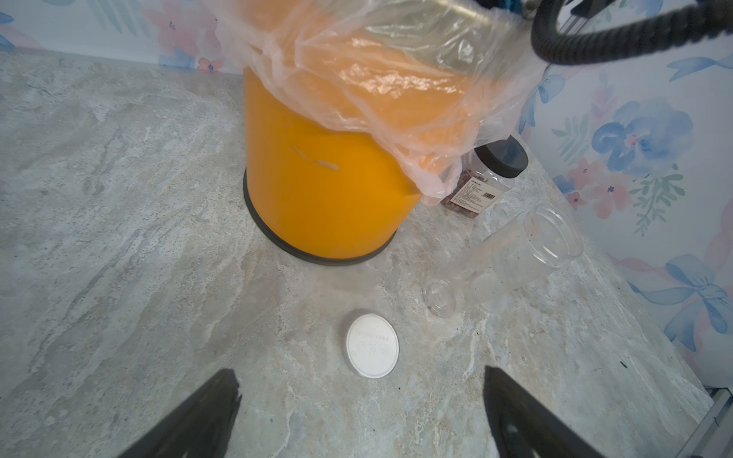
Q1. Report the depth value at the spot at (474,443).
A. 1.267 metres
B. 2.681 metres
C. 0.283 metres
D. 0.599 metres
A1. C

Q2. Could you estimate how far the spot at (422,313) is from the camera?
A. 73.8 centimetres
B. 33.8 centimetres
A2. B

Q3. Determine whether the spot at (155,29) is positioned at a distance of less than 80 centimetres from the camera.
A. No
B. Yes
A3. B

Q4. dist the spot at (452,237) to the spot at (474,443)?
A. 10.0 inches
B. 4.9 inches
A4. A

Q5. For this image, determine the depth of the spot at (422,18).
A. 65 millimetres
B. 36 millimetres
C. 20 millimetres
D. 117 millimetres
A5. D

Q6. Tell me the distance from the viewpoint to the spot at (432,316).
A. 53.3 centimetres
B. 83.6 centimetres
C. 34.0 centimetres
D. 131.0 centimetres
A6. C

